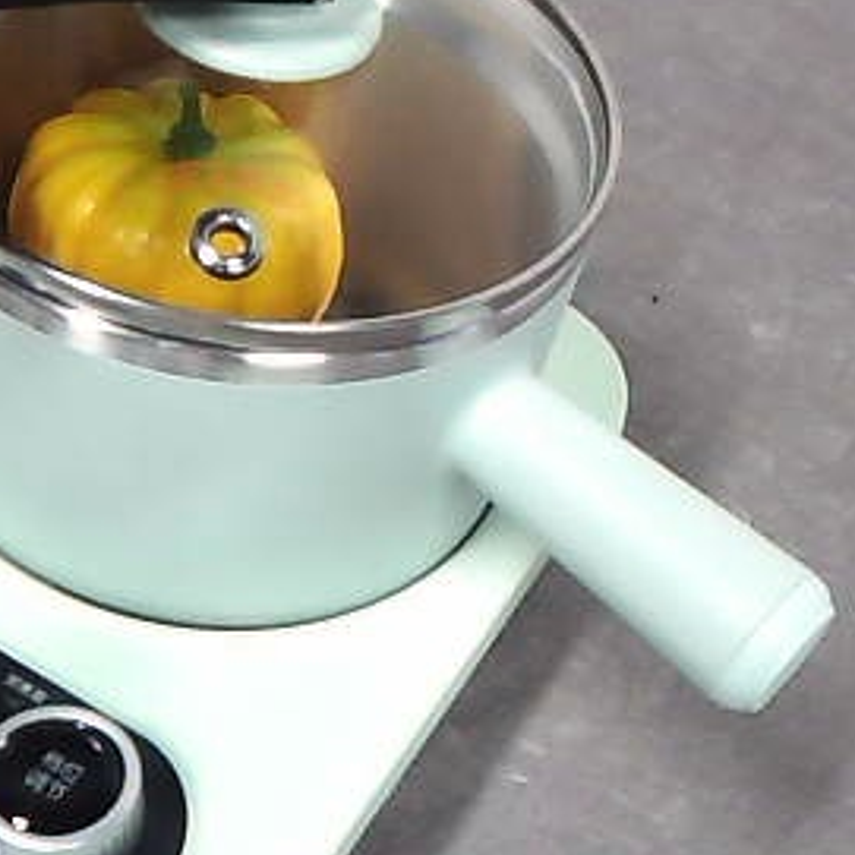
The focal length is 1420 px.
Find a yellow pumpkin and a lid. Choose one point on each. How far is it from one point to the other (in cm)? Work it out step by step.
Yellow pumpkin: pixel (168, 194), depth ≈ 33.0 cm
Lid: pixel (83, 165), depth ≈ 33.1 cm
Offset across the image ≈ 2.1 cm
Depth offset = 33.1 − 33.0 = 0.1 cm
Total distance = √(offset across the image² + depth offset²) = √(2.1² + 0.1²) = 2.1 cm
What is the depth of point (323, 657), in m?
0.33
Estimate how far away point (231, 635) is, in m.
0.33
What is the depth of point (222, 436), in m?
0.27
